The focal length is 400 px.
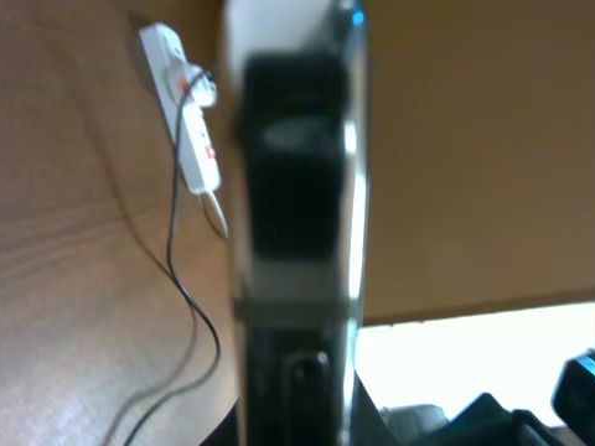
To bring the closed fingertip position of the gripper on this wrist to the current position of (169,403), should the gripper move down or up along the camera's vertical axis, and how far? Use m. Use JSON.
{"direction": "down", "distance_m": 0.138}

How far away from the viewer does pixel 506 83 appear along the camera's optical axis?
0.76 meters

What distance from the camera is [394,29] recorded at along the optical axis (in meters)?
0.79

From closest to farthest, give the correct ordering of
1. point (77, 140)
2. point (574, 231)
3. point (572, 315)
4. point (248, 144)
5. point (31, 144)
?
point (248, 144), point (31, 144), point (77, 140), point (574, 231), point (572, 315)

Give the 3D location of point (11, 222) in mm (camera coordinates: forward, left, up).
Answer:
(278, 193, 0)

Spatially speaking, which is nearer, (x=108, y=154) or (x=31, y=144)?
(x=31, y=144)

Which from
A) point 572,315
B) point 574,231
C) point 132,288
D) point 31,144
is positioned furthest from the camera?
point 572,315

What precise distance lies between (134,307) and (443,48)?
72.7 centimetres

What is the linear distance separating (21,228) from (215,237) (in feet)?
0.92

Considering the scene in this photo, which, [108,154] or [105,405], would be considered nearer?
[105,405]

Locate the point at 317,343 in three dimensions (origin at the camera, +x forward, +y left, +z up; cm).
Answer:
(6.1, -0.3, -1.8)

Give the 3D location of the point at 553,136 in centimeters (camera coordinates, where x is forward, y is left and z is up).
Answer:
(76.0, -50.0, 16.8)

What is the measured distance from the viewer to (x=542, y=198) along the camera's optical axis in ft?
2.60

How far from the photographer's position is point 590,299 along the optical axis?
80.8cm

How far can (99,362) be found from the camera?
0.32 meters

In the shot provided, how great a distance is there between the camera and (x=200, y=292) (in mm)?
486

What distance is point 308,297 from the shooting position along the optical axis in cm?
5.9

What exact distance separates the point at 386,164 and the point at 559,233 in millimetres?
383

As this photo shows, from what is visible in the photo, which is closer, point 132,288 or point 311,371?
point 311,371

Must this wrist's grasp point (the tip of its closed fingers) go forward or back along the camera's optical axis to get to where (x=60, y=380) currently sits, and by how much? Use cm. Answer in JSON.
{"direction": "forward", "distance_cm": 19.0}

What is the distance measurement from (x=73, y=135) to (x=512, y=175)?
77.1 centimetres

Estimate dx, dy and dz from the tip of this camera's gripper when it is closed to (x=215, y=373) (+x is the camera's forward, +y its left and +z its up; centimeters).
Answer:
(38.1, 10.0, -14.3)

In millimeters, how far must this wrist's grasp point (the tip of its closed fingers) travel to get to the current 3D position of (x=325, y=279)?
45

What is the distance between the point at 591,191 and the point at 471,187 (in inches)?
8.94

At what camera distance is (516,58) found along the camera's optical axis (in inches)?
29.42

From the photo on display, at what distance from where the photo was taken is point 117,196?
0.39m

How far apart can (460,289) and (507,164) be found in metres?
0.29
